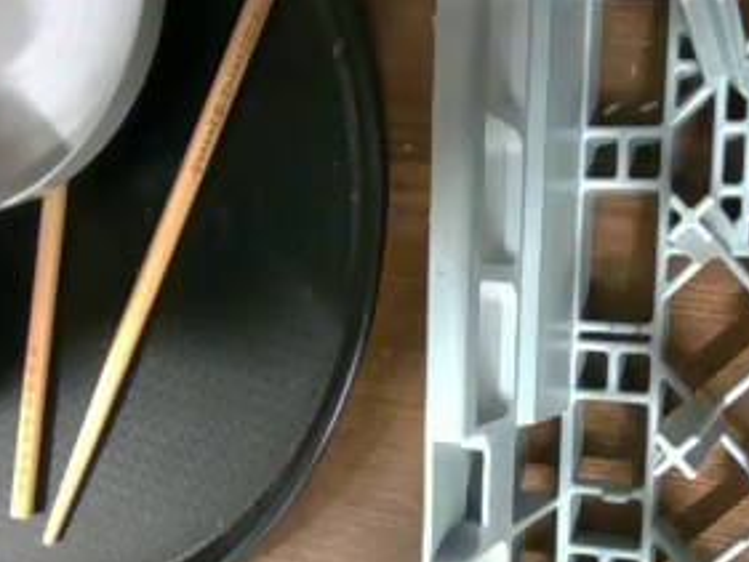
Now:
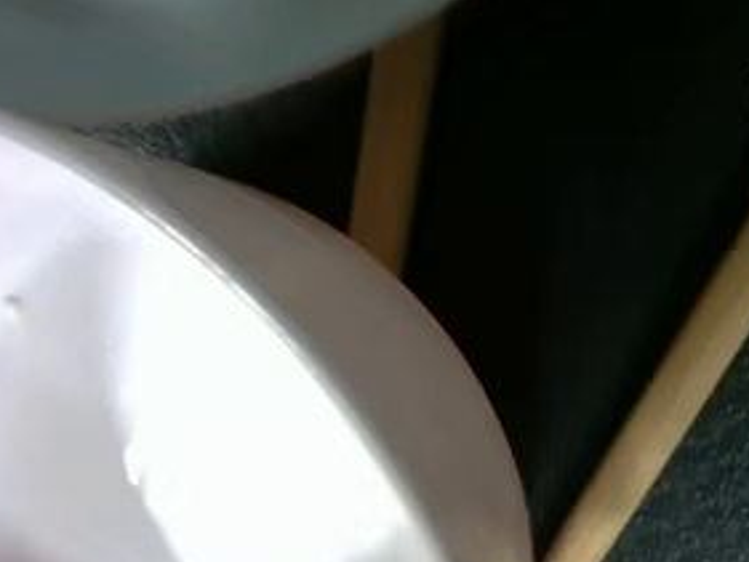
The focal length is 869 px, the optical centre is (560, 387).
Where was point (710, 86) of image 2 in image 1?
[147, 176]
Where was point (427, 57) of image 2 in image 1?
[70, 192]
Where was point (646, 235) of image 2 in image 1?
[142, 227]
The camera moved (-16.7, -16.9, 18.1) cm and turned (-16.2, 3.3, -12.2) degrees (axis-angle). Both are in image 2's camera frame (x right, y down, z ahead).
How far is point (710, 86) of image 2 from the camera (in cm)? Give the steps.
Same point in image 1: (147, 176)
Lens distortion: small
With the camera's turn undone = (147, 176) rotated by (16.2, -3.3, 12.2) degrees = (113, -231)
Parallax in x = 113 - 710 = -597 px
Pixels from centre = 113 - 560 = -447 px
Depth = (focal length × move right - pixels from centre × move ahead) / parallax = (869 × (-16.7) - (-447) × 18.1) / (-597) = (-14512.3 - (-8090.7)) / (-597) = -6421.6 / (-597) = 10.8 cm
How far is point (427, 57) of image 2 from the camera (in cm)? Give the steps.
Same point in image 1: (70, 192)
Lens distortion: small
With the camera's turn undone = (70, 192) rotated by (16.2, -3.3, 12.2) degrees = (20, -233)
Parallax in x = 20 - 427 = -407 px
Pixels from centre = 20 - 560 = -540 px
Depth = (focal length × move right - pixels from centre × move ahead) / parallax = (869 × (-16.7) - (-540) × 18.1) / (-407) = (-14512.3 - (-9774)) / (-407) = -4738.3 / (-407) = 11.6 cm
